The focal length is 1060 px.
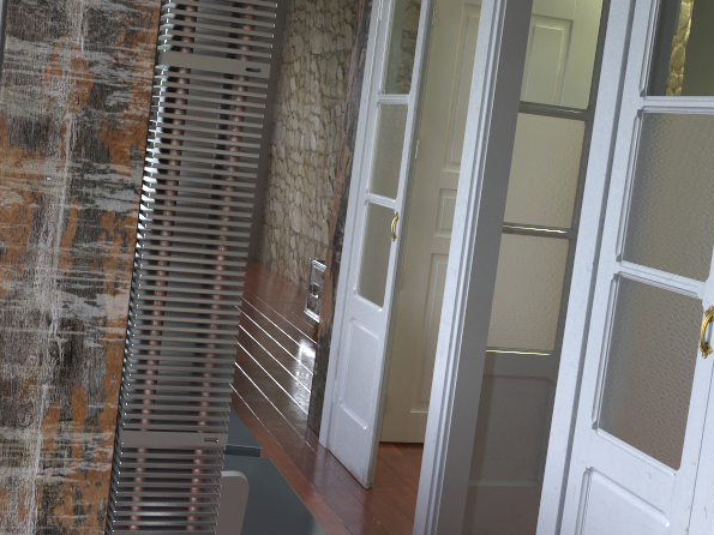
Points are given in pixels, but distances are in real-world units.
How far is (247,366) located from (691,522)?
13.3 feet

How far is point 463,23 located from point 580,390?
2.41 metres

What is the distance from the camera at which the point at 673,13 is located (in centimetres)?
269

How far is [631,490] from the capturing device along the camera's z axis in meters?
2.71

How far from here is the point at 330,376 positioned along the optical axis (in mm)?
4876

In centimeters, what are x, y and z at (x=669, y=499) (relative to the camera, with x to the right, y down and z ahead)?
(73, 54, 257)

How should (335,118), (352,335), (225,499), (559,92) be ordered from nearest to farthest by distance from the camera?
1. (225,499)
2. (559,92)
3. (352,335)
4. (335,118)

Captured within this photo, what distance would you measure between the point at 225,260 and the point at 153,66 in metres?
0.22

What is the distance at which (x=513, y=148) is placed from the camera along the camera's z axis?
3.66 meters

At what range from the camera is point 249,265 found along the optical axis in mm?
10625

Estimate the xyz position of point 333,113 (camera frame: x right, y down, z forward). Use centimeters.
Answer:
(-21, -134, 915)

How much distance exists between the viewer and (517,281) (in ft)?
12.7

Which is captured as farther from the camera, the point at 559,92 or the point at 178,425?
the point at 559,92

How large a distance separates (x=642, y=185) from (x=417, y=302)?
7.59 feet

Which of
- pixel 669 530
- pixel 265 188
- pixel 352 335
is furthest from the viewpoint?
pixel 265 188

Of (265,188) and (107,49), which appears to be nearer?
(107,49)

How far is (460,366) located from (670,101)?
137 cm

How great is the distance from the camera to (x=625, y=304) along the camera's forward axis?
9.21 ft

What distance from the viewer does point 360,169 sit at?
15.5 feet

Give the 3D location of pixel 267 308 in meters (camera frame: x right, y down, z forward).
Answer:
(-0.70, 0.32, 8.29)

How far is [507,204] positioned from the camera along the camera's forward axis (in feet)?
12.5

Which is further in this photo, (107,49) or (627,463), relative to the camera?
(627,463)

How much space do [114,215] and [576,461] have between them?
2.11 m
